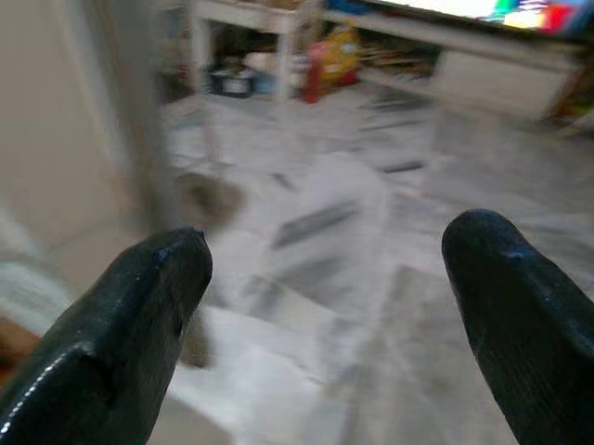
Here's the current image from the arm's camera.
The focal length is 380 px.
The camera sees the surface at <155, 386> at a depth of 73 mm.
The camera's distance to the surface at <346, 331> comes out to 937 mm.
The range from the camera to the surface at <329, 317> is 959 mm.
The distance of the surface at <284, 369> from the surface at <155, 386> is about 852 mm.
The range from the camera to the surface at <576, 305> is 62 mm.
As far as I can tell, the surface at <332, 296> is 1005 mm from the camera.
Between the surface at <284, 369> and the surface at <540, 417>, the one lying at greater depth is the surface at <284, 369>.
